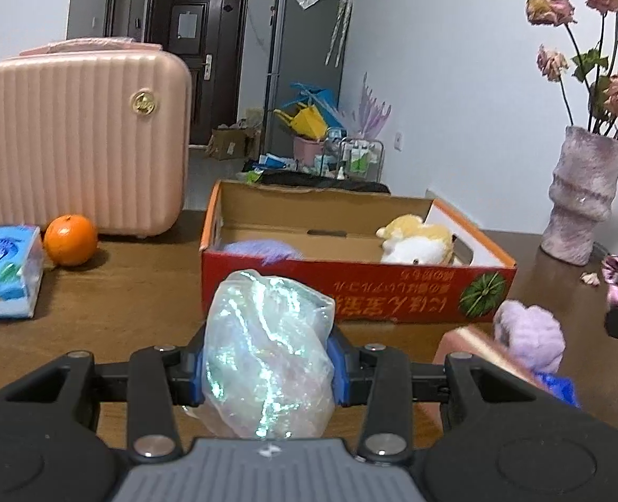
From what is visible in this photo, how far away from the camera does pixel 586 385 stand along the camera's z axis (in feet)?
1.048

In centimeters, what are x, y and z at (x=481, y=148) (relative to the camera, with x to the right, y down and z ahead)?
(60.6, -34.6, 125.6)

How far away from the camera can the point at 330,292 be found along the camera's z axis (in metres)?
0.359

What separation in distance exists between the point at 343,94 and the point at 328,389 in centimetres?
295.8

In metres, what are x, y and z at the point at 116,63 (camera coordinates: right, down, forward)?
(-0.213, -0.210, 0.369)

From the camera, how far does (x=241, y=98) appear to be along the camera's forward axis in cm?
445.7

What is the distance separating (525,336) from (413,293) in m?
0.118

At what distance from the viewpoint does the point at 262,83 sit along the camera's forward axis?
174.29 inches

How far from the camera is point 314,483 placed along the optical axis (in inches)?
2.09

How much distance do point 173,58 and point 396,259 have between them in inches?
13.56

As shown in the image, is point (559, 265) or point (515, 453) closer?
point (515, 453)

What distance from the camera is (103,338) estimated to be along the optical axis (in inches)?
11.90

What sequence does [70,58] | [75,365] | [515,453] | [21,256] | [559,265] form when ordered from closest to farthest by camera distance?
[515,453] → [75,365] → [21,256] → [70,58] → [559,265]

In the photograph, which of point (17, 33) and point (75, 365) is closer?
point (75, 365)

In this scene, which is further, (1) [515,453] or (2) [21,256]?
(2) [21,256]

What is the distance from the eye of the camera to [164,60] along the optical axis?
1.263ft

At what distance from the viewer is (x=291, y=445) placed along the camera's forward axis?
62mm

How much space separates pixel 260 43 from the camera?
13.769ft

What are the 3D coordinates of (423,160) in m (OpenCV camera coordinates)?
(0.513, -0.396, 1.674)

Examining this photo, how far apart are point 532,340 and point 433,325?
0.372 ft

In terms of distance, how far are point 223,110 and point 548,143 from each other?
13.685 ft

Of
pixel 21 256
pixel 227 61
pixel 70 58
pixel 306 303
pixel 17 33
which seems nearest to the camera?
pixel 306 303

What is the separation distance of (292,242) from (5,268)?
1.194ft
